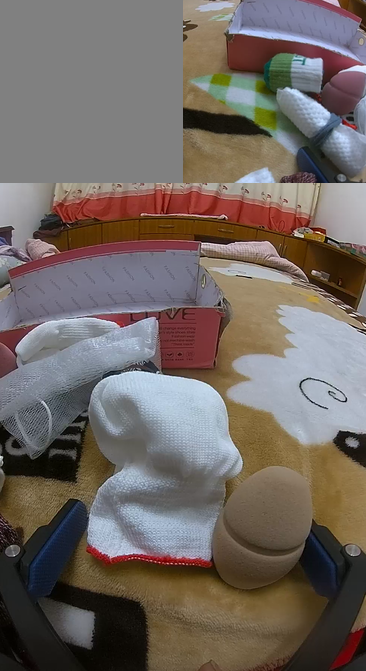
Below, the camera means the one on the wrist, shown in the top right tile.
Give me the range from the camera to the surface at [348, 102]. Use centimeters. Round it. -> 12 cm.
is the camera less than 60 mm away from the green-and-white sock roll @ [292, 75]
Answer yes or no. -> No.
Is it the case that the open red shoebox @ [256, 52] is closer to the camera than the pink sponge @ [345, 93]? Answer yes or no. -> No.
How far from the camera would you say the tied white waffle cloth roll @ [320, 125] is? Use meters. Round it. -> 0.10 m.
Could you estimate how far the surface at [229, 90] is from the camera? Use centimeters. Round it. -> 13 cm.
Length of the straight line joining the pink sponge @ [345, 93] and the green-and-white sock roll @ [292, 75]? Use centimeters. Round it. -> 5 cm.
